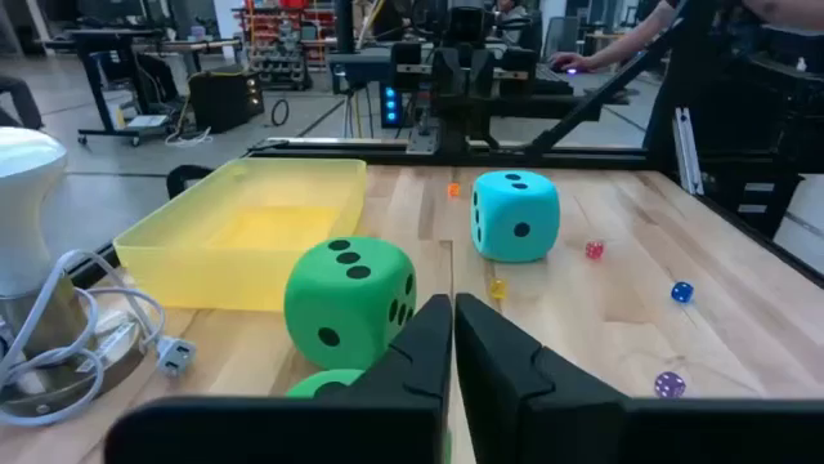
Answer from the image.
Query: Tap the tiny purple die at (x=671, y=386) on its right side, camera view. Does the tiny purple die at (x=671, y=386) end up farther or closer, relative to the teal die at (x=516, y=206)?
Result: closer
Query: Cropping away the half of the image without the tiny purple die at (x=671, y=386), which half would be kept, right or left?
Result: right
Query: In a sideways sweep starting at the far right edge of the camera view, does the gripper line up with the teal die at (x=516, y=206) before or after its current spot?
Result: before
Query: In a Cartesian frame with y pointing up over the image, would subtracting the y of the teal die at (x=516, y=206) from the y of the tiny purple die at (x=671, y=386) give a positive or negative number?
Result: negative
